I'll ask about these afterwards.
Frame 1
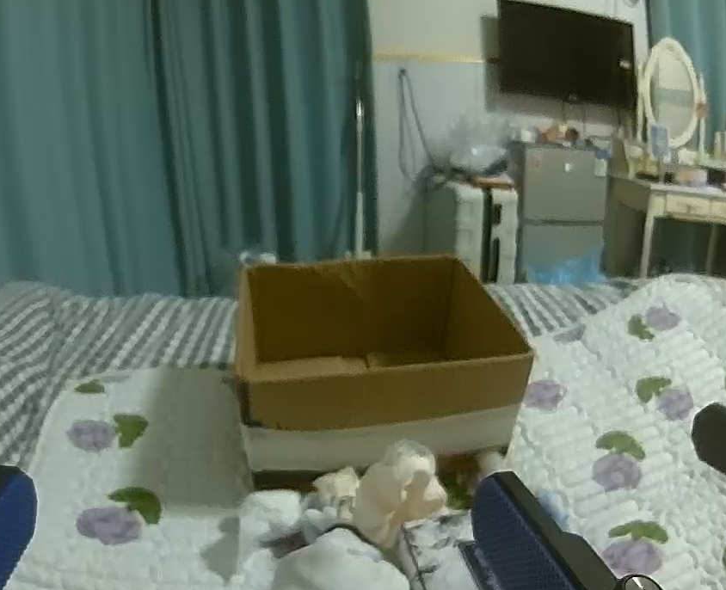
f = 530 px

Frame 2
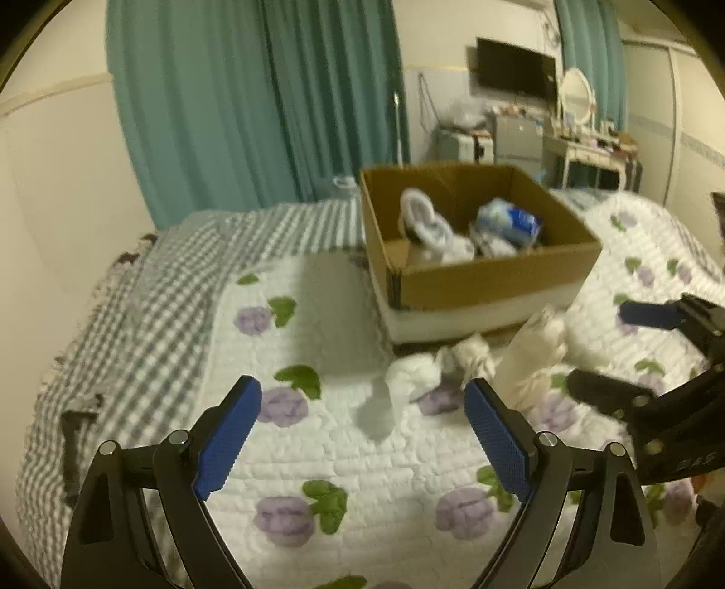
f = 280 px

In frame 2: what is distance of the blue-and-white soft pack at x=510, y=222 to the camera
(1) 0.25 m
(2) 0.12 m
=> (1)
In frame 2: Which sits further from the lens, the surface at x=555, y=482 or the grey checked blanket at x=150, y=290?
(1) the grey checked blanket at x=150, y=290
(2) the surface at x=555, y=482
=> (1)
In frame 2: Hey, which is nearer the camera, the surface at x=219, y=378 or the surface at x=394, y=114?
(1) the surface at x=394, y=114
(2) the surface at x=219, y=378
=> (2)
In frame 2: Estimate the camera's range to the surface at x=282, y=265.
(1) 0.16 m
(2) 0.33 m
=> (2)
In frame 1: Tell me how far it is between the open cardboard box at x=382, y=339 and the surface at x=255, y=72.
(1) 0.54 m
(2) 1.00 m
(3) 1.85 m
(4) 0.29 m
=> (3)
